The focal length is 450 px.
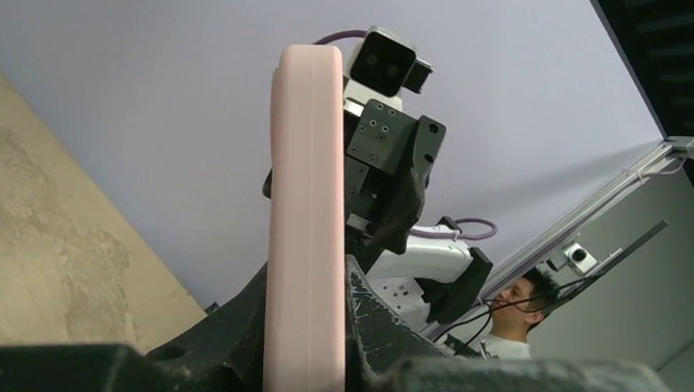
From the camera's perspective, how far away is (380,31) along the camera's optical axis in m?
0.327

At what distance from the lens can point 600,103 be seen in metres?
0.869

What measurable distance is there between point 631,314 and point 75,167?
3235mm

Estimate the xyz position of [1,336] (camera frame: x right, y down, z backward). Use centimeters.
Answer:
(-31.2, 12.7, -39.5)

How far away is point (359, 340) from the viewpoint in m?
0.079

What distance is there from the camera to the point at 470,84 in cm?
83.3

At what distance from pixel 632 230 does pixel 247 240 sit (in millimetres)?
2763

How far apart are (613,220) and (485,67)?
239.8cm

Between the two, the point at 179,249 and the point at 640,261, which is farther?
the point at 640,261

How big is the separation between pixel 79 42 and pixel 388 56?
648 millimetres

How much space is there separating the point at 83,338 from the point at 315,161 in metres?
0.528

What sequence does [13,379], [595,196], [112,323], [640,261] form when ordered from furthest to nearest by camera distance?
[640,261] → [595,196] → [112,323] → [13,379]

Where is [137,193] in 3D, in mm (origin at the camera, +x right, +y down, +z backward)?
(-374, -4, -790)

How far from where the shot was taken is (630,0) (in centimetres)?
232.2

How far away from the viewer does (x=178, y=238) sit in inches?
32.02

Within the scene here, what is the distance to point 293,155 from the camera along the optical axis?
0.073 m

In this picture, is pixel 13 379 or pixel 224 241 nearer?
pixel 13 379

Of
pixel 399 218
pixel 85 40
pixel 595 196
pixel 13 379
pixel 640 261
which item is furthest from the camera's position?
pixel 640 261

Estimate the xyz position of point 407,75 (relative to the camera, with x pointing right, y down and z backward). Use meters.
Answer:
(0.046, -0.092, -0.340)

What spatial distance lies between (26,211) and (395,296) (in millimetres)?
473

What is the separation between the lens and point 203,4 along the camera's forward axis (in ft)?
2.463

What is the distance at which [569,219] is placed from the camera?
89.4 centimetres
